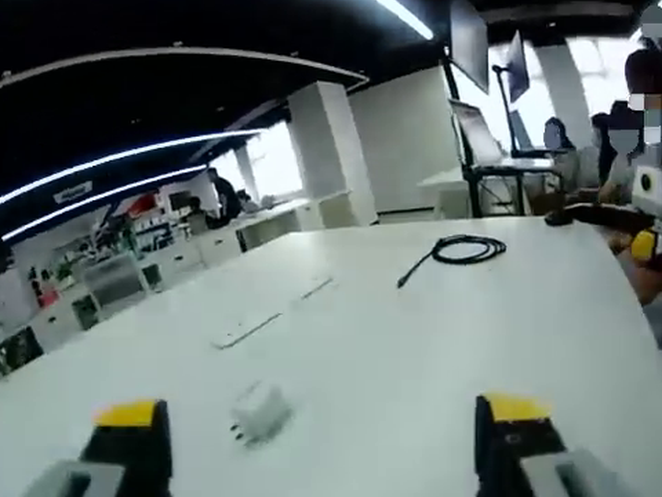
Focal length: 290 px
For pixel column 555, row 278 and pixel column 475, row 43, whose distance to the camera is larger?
Pixel column 475, row 43.
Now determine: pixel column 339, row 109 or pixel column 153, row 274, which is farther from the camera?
Pixel column 339, row 109.
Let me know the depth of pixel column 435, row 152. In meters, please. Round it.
Approximately 4.7 meters.
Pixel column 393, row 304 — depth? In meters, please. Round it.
Approximately 0.4 meters.
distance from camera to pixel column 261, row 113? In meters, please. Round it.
Approximately 5.1 meters.
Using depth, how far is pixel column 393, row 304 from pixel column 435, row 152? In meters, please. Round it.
Approximately 4.9 meters.
